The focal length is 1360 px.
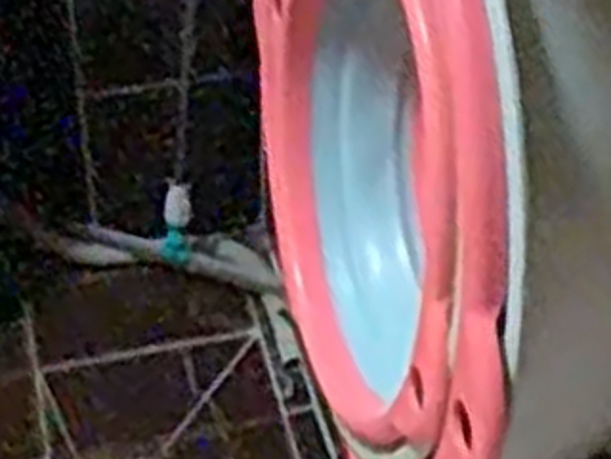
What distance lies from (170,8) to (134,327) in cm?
45.2

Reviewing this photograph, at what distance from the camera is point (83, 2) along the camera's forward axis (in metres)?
1.816

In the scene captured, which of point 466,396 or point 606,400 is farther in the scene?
point 606,400

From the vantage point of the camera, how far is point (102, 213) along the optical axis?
1.981m

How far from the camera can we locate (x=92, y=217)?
1977 millimetres

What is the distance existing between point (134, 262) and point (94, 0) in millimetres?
395

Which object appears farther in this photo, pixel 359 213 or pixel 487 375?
pixel 359 213

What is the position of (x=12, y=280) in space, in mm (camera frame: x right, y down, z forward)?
(-410, 70, 1957)

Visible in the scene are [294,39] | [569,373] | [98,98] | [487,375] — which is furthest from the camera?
[98,98]

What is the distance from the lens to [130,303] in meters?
1.962

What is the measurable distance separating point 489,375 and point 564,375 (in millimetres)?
93

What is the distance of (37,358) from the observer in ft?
6.248

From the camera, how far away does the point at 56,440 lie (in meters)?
1.859

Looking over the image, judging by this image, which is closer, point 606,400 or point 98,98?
point 606,400

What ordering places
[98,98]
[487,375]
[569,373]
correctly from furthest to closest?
1. [98,98]
2. [569,373]
3. [487,375]

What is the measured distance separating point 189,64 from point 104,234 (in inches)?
11.03

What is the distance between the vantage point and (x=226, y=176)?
197.3 centimetres

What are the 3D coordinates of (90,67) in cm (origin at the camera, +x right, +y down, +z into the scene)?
(-29.4, -22.2, 189.1)

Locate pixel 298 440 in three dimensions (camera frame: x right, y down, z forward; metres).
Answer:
(-0.008, 0.275, 1.796)

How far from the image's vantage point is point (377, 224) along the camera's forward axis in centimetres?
78.9

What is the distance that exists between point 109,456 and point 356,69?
1.194 meters

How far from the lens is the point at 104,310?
1.959m

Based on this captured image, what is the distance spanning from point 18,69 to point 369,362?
3.929 ft
